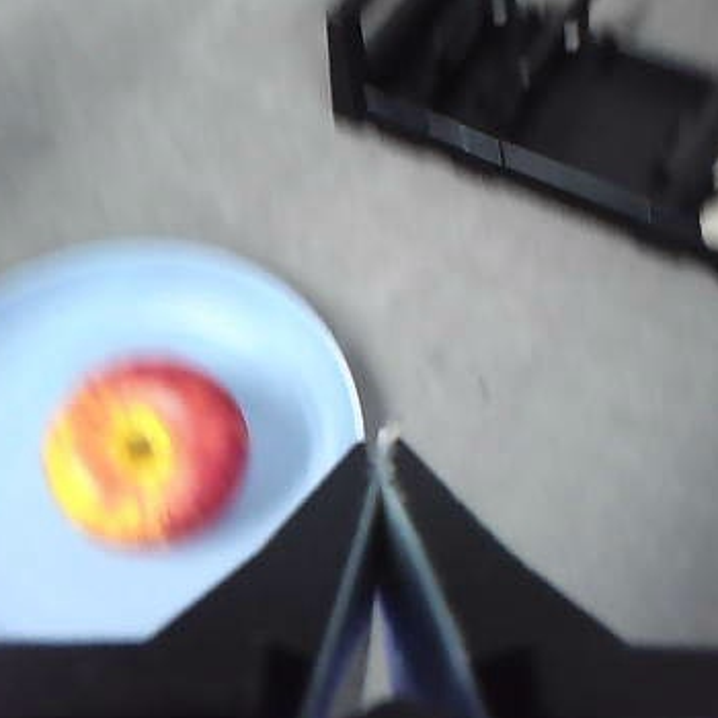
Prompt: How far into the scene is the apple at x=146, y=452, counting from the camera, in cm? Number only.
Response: 33.3

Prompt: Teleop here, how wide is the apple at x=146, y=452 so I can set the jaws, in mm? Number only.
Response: 69

